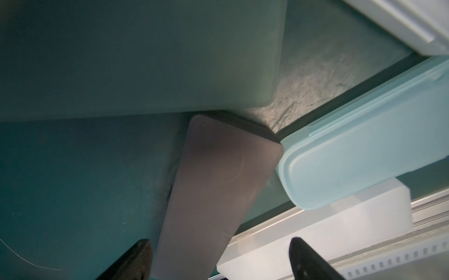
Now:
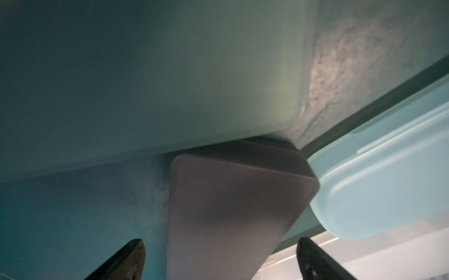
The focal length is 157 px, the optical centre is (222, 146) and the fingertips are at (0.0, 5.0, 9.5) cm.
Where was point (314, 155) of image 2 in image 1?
[284, 139]
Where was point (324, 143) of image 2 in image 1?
[290, 131]
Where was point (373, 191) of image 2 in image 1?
[319, 165]
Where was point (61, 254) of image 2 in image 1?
[61, 214]
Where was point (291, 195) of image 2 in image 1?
[263, 155]
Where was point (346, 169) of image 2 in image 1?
[303, 148]
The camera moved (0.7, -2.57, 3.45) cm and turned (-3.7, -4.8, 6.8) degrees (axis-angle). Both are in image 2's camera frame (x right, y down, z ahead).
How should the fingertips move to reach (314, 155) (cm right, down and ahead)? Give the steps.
Match in image 1: (284, 139)
Lens distortion: small
With the camera's turn undone = (284, 139) rotated by (3.7, 4.8, -6.8) degrees = (298, 120)
Shift in y = 120 - 155 = -35 px
Pixels from centre = 120 - 146 = -26 px
Depth = (focal length * move down - pixels from centre * move ahead) / shift = (157 * (-2.57) - (-26) * 3.45) / (-35) = (-403.49 - (-89.7)) / (-35) = -313.79 / (-35) = 9.0 cm
Right of the camera = (x - centre x) * depth / focal length = (314 - 222) * 9.0 / 157 = 5.3 cm
Down from the camera = (y - centre y) * depth / focal length = (155 - 146) * 9.0 / 157 = 0.5 cm
From the fingertips = (right, down, depth) - fingertips = (5.3, 0.5, 9.0) - (0.0, 5.0, 9.5) = (5.3, -4.5, -0.5) cm
Between the fingers? no
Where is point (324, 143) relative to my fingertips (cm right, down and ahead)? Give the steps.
Match in image 1: (290, 131)
Lens distortion: small
With the camera's turn undone = (290, 131) rotated by (3.7, 4.8, -6.8) degrees = (304, 111)
Shift in y = 111 - 143 = -32 px
Pixels from centre = 111 - 146 = -35 px
Depth = (focal length * move down - pixels from centre * move ahead) / shift = (157 * (-2.57) - (-35) * 3.45) / (-32) = (-403.49 - (-120.75)) / (-32) = -282.74 / (-32) = 8.8 cm
Right of the camera = (x - centre x) * depth / focal length = (324 - 222) * 8.8 / 157 = 5.7 cm
Down from the camera = (y - centre y) * depth / focal length = (143 - 146) * 8.8 / 157 = -0.2 cm
From the fingertips = (right, down, depth) - fingertips = (5.7, -0.2, 8.8) - (0.0, 5.0, 9.5) = (5.7, -5.2, -0.7) cm
Between the fingers? no
